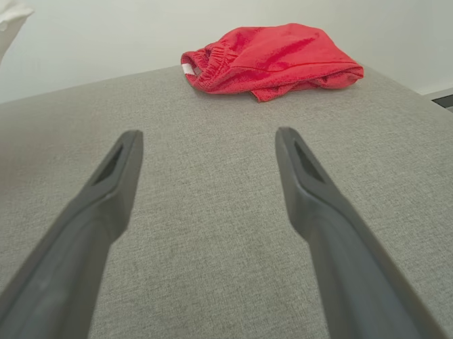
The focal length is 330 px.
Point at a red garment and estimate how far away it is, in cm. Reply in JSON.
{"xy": [267, 61], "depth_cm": 36.5}
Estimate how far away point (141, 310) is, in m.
0.187
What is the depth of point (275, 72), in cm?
36.3
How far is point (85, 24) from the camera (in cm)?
60.0
